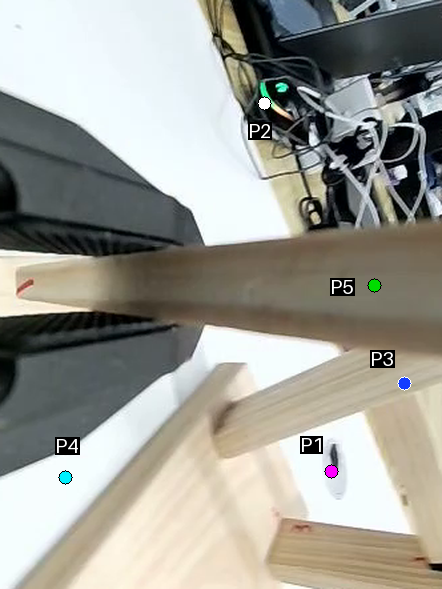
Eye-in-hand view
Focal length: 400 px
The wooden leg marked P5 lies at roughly 5 centimeters from the camera.
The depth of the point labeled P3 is 19 centimeters.
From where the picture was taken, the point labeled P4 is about 20 centimeters away.
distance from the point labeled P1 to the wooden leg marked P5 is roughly 45 centimeters
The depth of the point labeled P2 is 50 centimeters.
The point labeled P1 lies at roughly 44 centimeters from the camera.
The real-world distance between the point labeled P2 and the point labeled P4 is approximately 47 centimeters.
